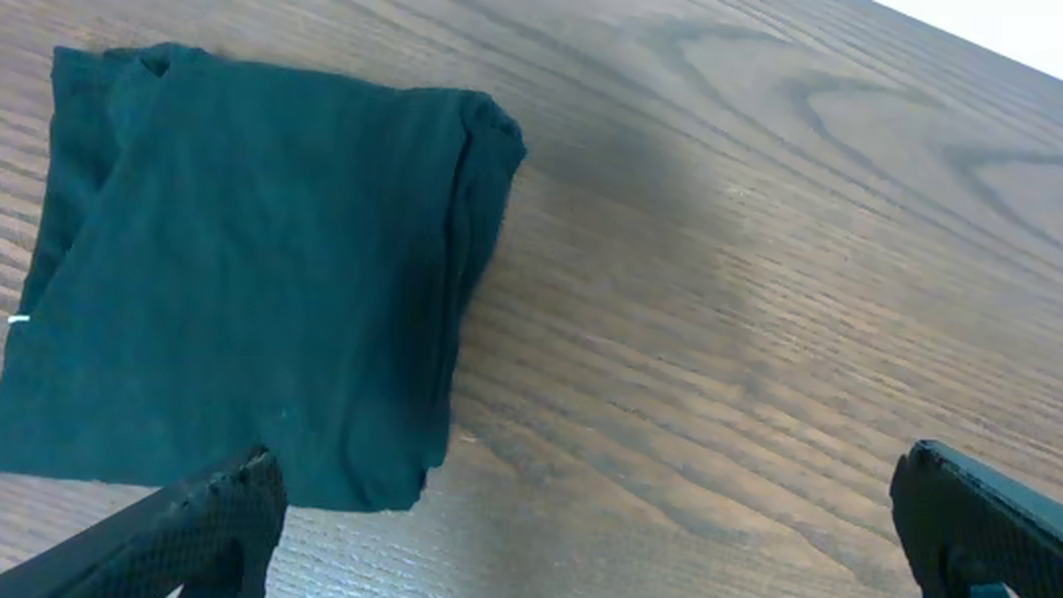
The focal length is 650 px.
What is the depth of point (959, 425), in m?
0.331
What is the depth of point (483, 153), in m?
0.298
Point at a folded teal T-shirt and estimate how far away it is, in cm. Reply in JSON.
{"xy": [249, 269], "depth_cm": 25.6}
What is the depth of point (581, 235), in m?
0.321
